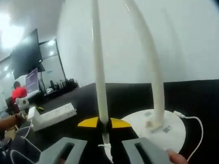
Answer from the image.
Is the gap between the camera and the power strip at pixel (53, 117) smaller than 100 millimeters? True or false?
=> false
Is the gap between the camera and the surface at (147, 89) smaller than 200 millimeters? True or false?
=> false
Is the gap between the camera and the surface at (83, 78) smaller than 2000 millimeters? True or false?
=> true
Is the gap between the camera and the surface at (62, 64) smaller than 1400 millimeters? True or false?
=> false
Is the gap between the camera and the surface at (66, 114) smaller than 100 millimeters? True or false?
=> false
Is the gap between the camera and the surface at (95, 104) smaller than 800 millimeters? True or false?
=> true
